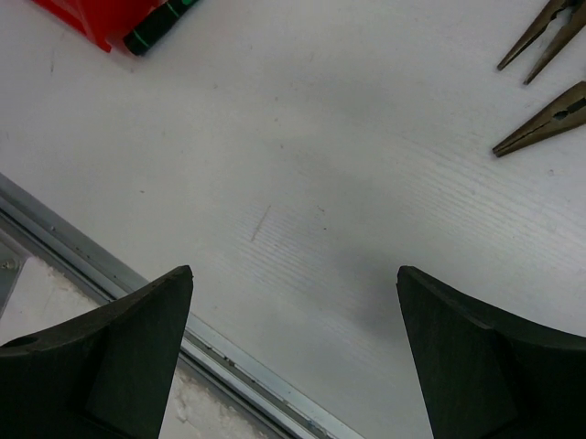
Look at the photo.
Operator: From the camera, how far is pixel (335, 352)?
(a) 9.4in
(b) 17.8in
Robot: (a) 9.4in
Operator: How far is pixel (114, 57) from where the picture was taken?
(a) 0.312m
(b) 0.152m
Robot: (a) 0.312m
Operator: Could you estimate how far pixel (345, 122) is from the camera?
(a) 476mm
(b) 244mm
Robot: (b) 244mm
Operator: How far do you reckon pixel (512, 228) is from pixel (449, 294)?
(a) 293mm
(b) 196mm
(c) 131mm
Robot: (c) 131mm
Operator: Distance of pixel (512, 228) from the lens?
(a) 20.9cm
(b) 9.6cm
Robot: (a) 20.9cm
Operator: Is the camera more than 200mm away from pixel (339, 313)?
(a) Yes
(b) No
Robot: (a) Yes
